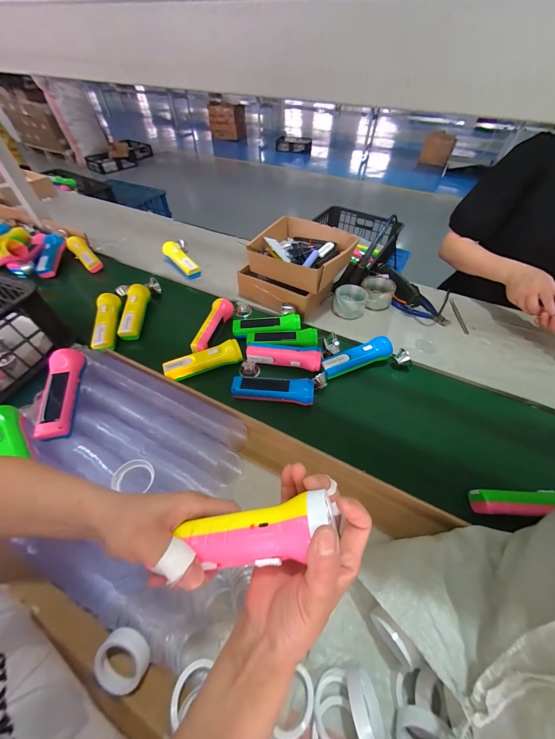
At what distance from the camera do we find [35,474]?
0.893 feet

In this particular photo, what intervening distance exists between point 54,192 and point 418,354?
1.656 m

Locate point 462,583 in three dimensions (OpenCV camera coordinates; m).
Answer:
(0.204, 0.236, 0.287)

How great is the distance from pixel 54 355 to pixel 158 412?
20.6cm

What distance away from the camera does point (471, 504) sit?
394 millimetres

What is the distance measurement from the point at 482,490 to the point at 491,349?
1.257ft

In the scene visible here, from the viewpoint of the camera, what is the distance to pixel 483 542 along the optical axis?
1.053 feet

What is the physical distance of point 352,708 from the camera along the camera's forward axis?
10.12 inches

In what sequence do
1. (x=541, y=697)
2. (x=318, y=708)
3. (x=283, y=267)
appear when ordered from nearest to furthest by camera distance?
(x=541, y=697) → (x=318, y=708) → (x=283, y=267)

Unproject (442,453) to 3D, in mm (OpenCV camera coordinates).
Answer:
(289, 148, 455)

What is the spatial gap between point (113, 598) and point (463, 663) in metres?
0.367

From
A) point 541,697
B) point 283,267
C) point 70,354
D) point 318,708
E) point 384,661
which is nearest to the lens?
point 541,697

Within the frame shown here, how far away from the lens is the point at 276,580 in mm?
211

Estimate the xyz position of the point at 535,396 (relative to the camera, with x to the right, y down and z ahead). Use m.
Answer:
(0.533, 0.056, 0.538)

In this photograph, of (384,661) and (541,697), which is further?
(384,661)

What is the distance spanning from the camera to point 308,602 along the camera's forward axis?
6.85 inches

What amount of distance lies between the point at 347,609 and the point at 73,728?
0.272 metres

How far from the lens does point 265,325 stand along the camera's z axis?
607 mm

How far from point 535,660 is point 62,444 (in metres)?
0.575

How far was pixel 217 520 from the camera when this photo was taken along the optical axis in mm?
222

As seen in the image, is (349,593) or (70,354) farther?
(70,354)

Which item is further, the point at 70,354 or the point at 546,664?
the point at 70,354

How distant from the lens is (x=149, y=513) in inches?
8.60
